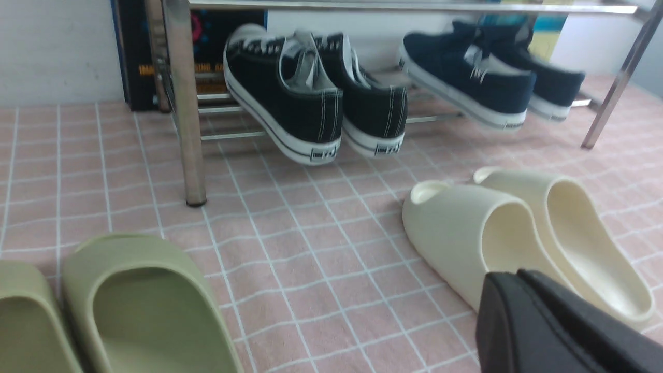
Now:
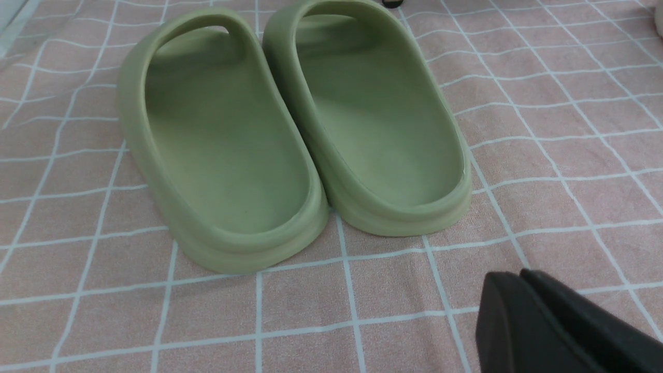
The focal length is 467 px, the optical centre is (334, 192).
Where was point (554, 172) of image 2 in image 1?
out of view
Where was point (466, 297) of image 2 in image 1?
out of view
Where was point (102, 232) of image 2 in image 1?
out of view
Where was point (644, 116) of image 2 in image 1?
[391, 323]
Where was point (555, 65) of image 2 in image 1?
[330, 272]
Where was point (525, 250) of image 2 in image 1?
out of view
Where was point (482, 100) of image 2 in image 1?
[270, 319]
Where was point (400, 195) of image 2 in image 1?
out of view
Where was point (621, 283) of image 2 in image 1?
out of view
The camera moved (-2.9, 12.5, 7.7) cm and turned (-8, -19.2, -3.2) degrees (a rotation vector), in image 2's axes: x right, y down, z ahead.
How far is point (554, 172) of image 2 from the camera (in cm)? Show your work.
In image 1: out of view, so can't triangulate
Estimated depth: about 29.9 cm
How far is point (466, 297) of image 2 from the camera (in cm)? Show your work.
In image 1: out of view, so can't triangulate
Estimated depth: about 23.8 cm
